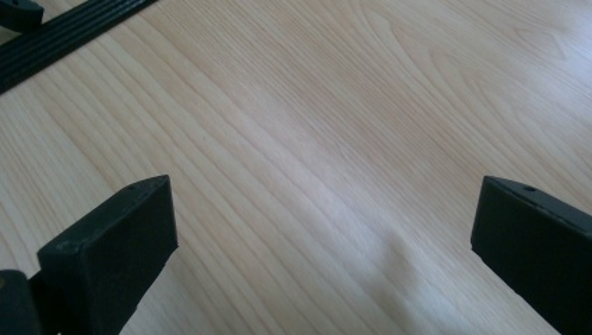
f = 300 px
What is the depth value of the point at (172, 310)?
Around 12.4 cm.

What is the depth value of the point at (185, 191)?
Around 14.3 cm.

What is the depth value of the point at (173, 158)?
Around 15.0 cm.

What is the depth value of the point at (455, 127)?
Around 15.5 cm.

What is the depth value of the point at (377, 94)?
Around 16.3 cm.

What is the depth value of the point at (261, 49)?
Around 17.5 cm.

